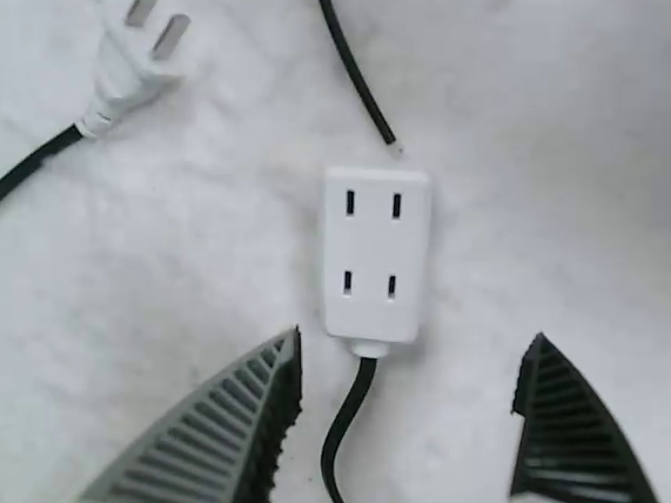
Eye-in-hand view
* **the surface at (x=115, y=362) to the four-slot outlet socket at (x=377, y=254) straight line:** 102 mm
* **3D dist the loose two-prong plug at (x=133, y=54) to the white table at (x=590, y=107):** 118 mm
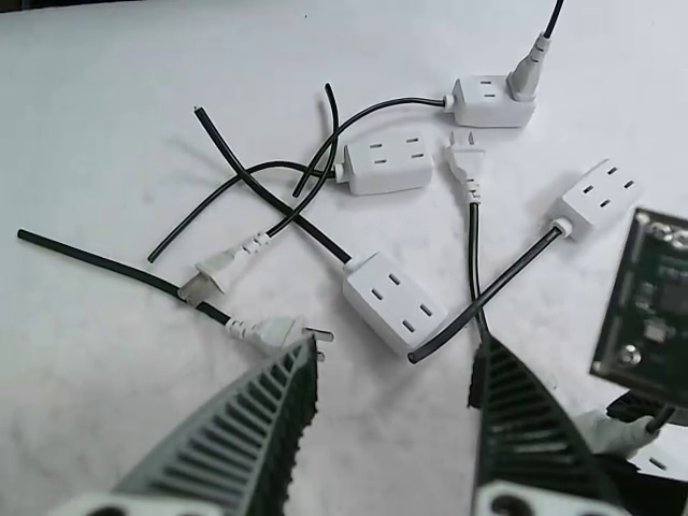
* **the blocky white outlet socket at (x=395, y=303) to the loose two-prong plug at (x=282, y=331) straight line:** 51 mm
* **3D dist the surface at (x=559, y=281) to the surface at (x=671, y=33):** 186 mm
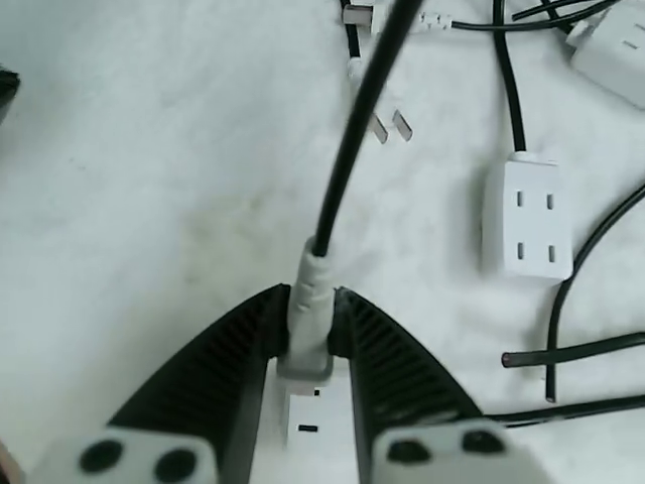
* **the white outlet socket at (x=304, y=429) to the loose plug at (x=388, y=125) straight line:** 141 mm
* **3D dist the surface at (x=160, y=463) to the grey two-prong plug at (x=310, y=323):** 59 mm
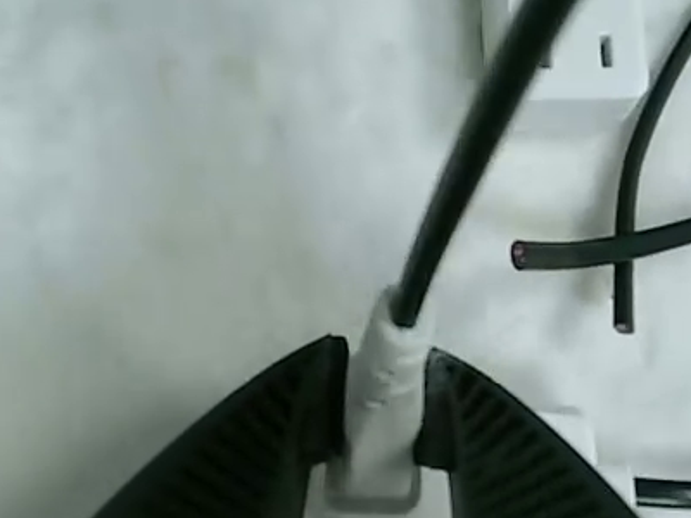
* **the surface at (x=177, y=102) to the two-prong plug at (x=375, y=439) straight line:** 85 mm
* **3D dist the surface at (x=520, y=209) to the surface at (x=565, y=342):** 29 mm
